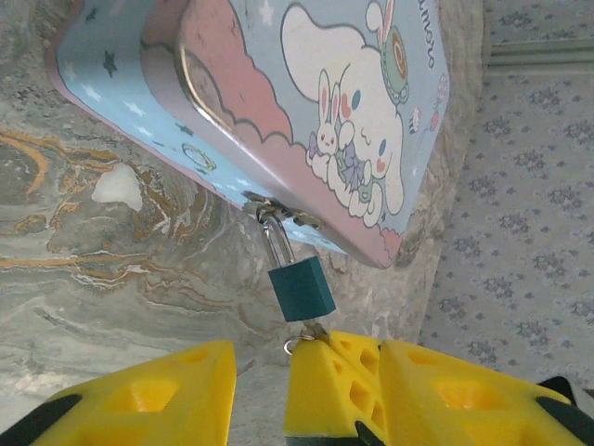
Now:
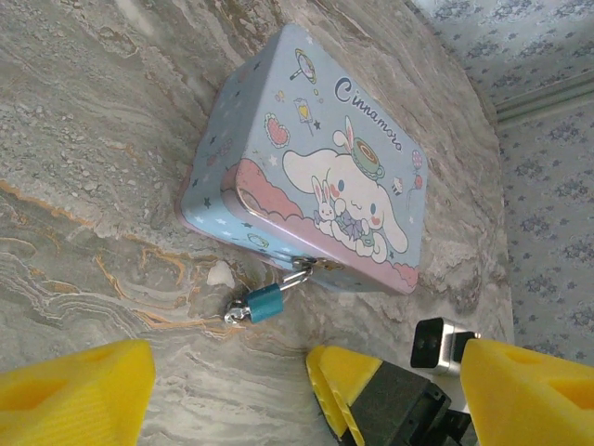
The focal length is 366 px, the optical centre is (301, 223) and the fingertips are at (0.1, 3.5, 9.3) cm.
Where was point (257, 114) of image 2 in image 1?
out of view
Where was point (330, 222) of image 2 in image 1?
[328, 158]
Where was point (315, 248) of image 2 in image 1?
[295, 197]
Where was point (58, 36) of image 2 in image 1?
out of view
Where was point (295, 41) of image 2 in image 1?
out of view
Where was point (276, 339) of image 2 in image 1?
[193, 289]
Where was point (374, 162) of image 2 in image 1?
[402, 75]
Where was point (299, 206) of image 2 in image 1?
[290, 120]
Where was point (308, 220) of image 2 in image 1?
[299, 149]
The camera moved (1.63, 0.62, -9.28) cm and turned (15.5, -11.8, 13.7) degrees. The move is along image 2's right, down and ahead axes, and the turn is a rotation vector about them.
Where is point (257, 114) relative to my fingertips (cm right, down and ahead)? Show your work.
Same point in image 1: out of view, so can't triangulate
Depth by eye ≈ 19.2 cm
Right of the camera = (x − centre x) × depth ÷ focal length = (257 − 301) × 19.2 ÷ 366 = -2.3 cm
Down from the camera = (y − centre y) × depth ÷ focal length = (114 − 223) × 19.2 ÷ 366 = -5.7 cm
From the fingertips = (right, down, depth) − fingertips = (-2.3, -5.7, 19.2) − (0.1, 3.5, 9.3) = (-2.4, -9.2, 9.9) cm
Between the fingers? no
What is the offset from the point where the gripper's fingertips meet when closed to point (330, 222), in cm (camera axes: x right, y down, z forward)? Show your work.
Same point in image 1: (328, 158)
Lens distortion: small
With the camera's turn undone = (328, 158) rotated by (-15.5, 11.8, -13.7) degrees = (400, 243)
Parallax in x = 400 − 330 = 70 px
Pixels from centre = 400 − 301 = 99 px
Depth = (focal length × move right − pixels from centre × move ahead) ÷ parallax = (366 × 1.63 − 99 × (-9.28)) ÷ 70 = (596.58 − (-918.72)) ÷ 70 = 1515.3 ÷ 70 = 21.6 cm
Right of the camera = (x − centre x) × depth ÷ focal length = (330 − 301) × 21.6 ÷ 366 = 1.7 cm
Down from the camera = (y − centre y) × depth ÷ focal length = (222 − 223) × 21.6 ÷ 366 = -0.1 cm
From the fingertips = (right, down, depth) − fingertips = (1.7, -0.1, 21.6) − (0.1, 3.5, 9.3) = (1.6, -3.6, 12.3) cm
Between the fingers? no
